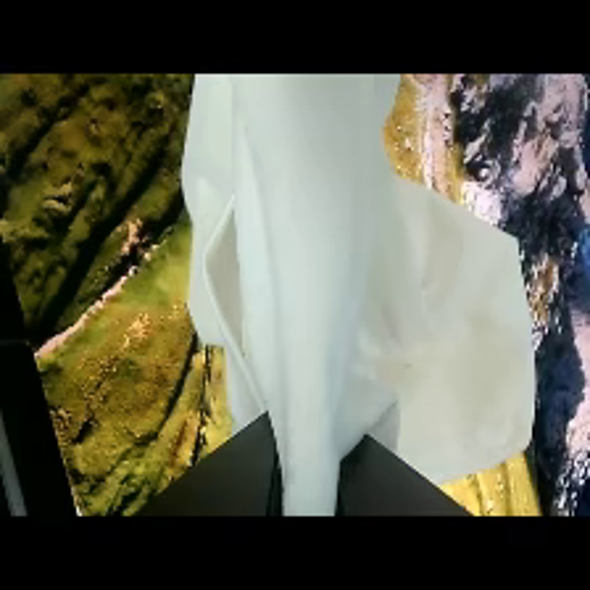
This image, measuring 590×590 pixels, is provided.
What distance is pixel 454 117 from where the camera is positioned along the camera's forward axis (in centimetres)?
63.8

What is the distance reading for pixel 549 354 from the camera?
1.938 feet

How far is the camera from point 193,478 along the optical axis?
128mm

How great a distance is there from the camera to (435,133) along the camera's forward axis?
24.86 inches

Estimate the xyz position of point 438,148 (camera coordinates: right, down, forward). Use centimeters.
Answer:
(18.3, -18.6, 62.7)

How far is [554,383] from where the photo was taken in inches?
23.01

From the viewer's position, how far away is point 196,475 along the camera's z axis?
121 millimetres

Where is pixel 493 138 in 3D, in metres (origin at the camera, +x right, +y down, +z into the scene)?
(0.244, -0.199, 0.636)

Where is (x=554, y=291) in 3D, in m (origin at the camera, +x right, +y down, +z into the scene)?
(0.293, -0.037, 0.606)

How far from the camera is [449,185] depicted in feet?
2.026

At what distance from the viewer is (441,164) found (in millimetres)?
622

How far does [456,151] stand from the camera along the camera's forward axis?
2.062ft
